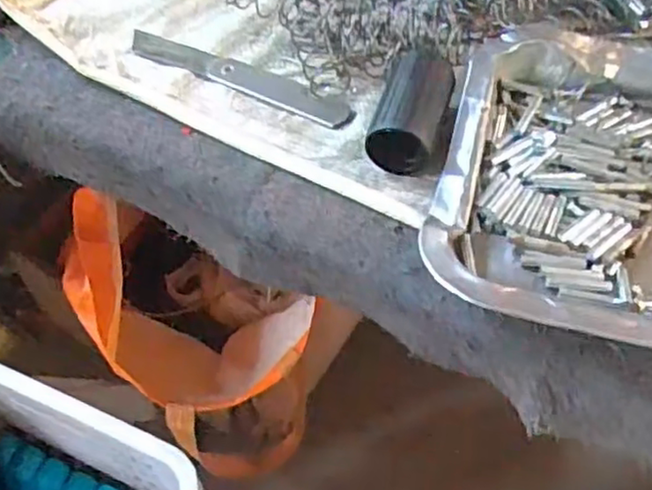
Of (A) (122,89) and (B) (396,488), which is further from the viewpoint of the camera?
(B) (396,488)

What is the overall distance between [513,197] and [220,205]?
5.79 inches

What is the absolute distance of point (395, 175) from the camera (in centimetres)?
34.3

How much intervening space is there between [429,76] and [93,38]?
209 mm

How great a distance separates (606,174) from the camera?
330mm

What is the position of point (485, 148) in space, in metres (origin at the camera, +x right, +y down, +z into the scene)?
(0.079, -0.048, 0.332)

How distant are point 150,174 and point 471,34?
19.6 centimetres

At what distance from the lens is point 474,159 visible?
0.324 meters

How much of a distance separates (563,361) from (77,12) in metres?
0.350

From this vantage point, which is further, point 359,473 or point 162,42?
point 359,473

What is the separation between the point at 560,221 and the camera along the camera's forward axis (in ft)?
1.026

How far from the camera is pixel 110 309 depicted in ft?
2.003

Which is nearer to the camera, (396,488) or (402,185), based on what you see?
(402,185)

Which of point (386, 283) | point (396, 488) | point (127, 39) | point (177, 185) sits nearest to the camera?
point (386, 283)

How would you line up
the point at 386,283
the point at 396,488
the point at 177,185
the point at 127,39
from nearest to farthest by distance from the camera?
the point at 386,283 → the point at 177,185 → the point at 127,39 → the point at 396,488

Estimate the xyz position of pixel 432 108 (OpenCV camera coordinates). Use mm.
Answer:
(53, -68, 336)

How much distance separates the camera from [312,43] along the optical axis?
0.392 meters

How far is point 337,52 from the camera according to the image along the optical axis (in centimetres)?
38.5

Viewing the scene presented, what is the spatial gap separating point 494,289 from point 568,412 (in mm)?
72

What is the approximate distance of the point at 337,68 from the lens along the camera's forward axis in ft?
1.253

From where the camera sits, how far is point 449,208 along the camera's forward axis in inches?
12.24

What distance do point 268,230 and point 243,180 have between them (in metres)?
0.033

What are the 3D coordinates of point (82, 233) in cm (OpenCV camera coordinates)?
(-22.0, -1.0, 60.3)
